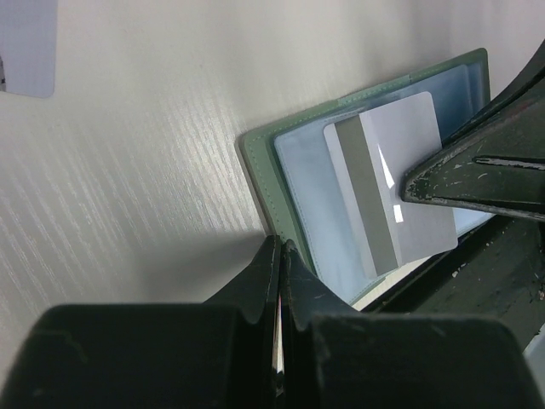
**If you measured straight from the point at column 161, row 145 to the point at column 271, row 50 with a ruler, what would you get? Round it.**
~6cm

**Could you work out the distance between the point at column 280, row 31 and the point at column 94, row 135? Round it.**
~9cm

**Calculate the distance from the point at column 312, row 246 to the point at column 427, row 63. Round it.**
~14cm

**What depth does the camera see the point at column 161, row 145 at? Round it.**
~12cm

